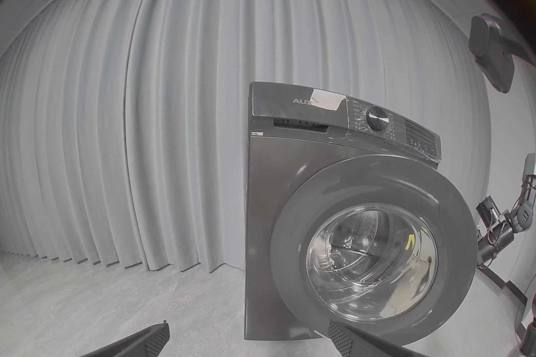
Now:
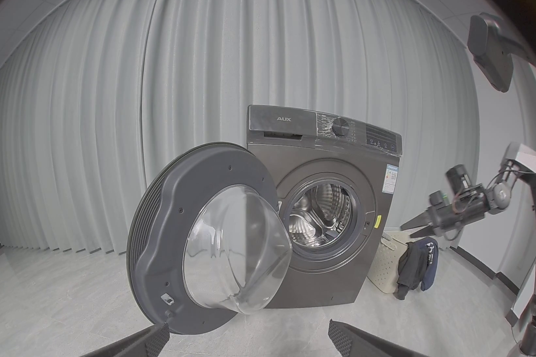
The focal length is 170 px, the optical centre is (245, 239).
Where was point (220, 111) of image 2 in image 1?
[216, 102]
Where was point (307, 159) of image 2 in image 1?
[334, 160]
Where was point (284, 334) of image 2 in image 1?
out of view
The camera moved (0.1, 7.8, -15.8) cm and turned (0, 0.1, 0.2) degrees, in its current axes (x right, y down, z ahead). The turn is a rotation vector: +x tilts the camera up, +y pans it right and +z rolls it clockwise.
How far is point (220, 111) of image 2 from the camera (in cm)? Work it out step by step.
In image 1: (216, 102)
Lens distortion: too large to triangulate
Estimated depth ≈ 86.6 cm
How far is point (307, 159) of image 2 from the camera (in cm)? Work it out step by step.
In image 1: (334, 160)
Lens distortion: too large to triangulate
Estimated depth ≈ 49.4 cm
